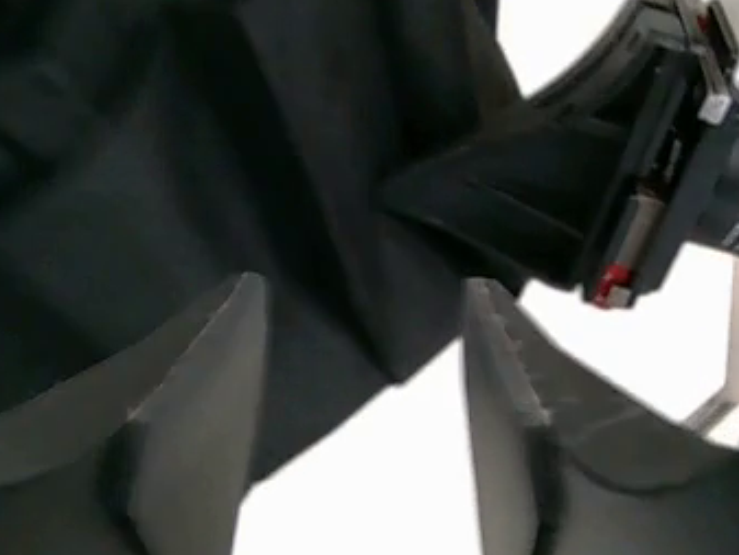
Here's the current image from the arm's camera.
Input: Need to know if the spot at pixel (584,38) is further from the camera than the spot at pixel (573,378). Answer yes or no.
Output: Yes.
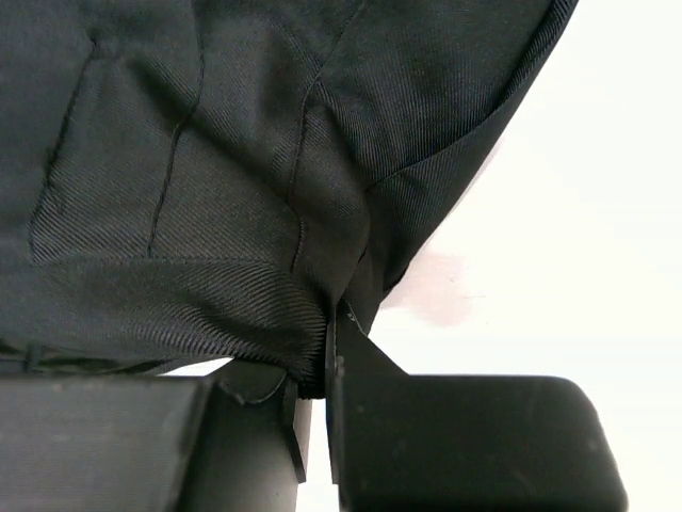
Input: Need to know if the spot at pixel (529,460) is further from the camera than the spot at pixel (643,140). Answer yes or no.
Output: No.
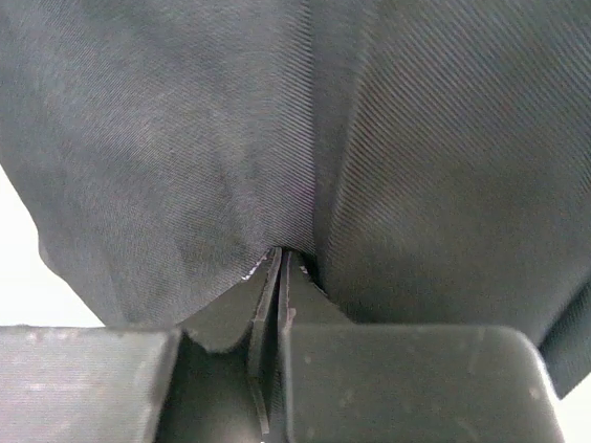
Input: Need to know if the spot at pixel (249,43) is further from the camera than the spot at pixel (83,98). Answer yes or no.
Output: No.
